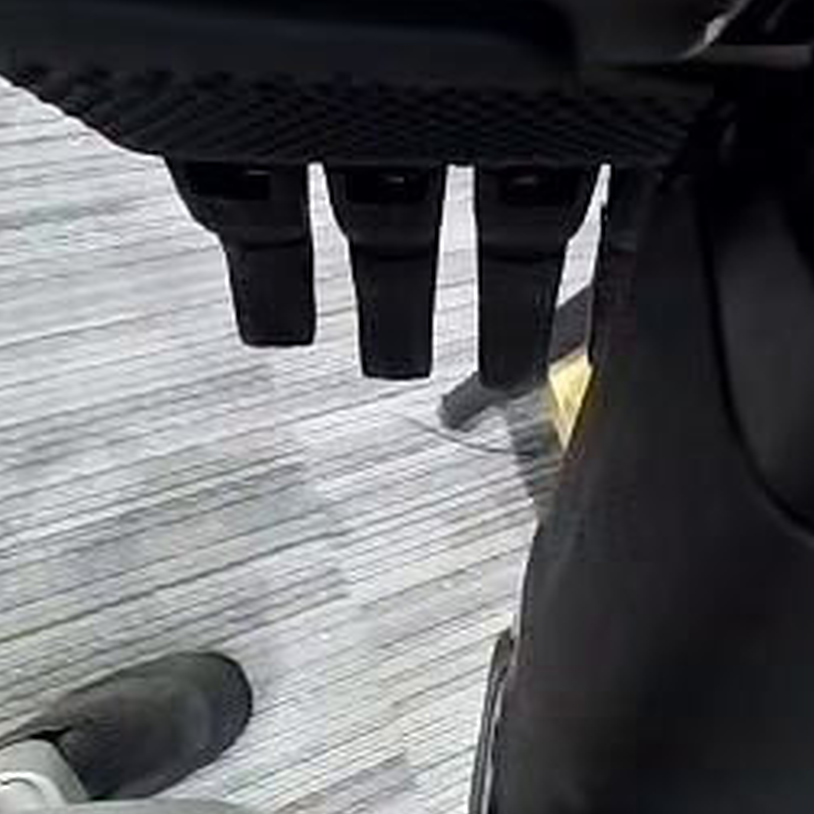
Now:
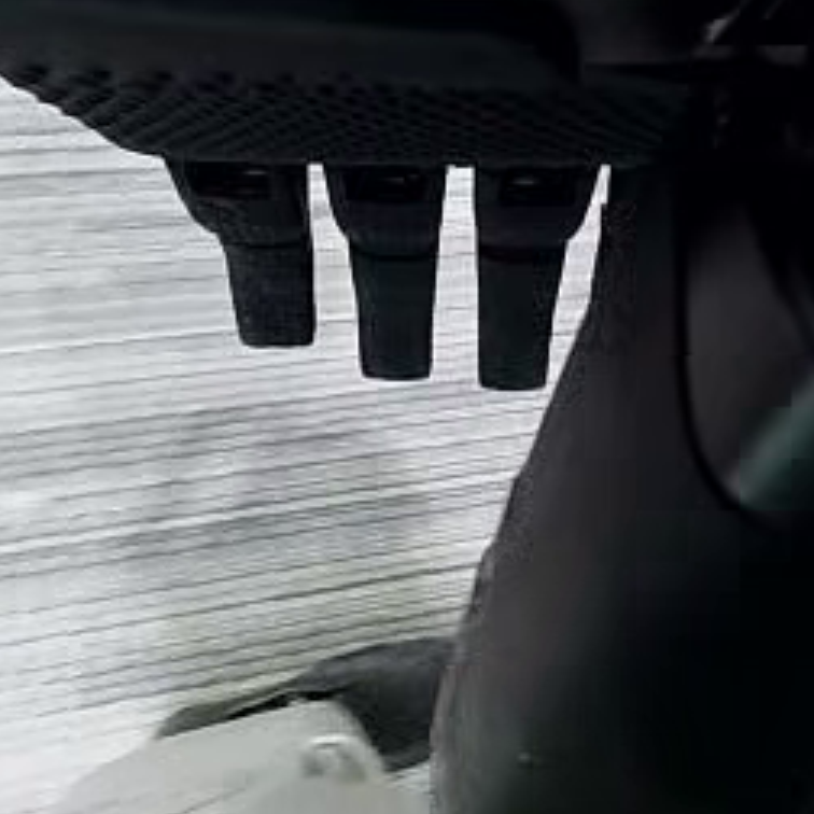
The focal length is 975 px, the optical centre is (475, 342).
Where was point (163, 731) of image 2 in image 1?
out of view
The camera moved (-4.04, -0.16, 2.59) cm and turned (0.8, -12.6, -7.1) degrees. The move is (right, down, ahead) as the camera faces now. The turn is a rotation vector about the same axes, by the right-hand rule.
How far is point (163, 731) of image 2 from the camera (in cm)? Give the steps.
Same point in image 1: out of view, so can't triangulate
Estimated depth: about 49.9 cm
